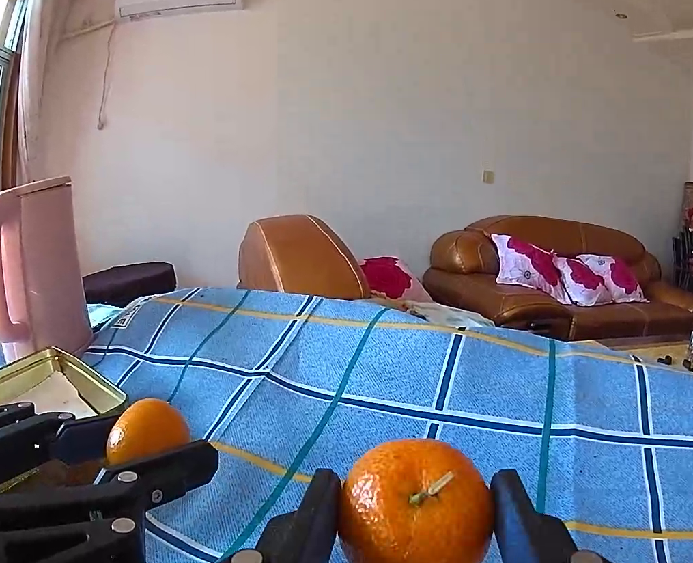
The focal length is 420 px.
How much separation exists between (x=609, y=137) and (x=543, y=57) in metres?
0.91

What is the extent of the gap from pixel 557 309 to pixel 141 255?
2380 mm

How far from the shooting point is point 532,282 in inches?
85.16

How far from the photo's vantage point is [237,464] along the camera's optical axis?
0.25m

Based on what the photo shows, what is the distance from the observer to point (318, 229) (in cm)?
149.3

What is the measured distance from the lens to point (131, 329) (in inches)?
17.25

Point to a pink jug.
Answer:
(32, 262)

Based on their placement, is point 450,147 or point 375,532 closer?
point 375,532

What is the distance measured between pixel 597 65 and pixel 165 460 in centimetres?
386.7

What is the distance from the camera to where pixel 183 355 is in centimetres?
38.1

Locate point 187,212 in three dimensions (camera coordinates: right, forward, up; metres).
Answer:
(-0.952, 2.376, 0.445)

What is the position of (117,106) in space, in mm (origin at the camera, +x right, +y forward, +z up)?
(-1394, 2114, 1115)

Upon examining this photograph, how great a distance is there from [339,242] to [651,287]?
8.490ft

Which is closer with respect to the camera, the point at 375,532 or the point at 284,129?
the point at 375,532

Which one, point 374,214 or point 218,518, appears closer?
point 218,518

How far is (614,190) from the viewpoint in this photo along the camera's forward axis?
299.9 cm

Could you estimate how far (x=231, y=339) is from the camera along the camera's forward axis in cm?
38.9

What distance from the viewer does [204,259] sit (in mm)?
2457
